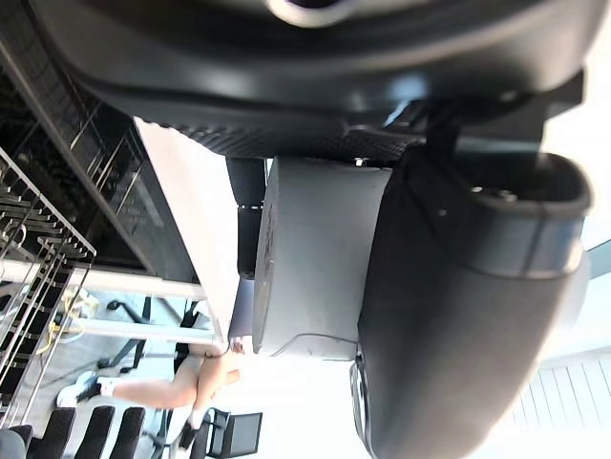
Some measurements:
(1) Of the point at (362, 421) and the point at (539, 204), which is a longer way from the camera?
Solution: point at (362, 421)
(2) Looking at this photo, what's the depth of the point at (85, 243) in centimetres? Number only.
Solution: 51.2
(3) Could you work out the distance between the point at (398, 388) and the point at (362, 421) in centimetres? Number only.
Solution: 2.2
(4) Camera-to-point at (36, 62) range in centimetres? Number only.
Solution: 22.3
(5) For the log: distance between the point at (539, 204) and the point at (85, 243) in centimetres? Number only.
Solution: 65.4
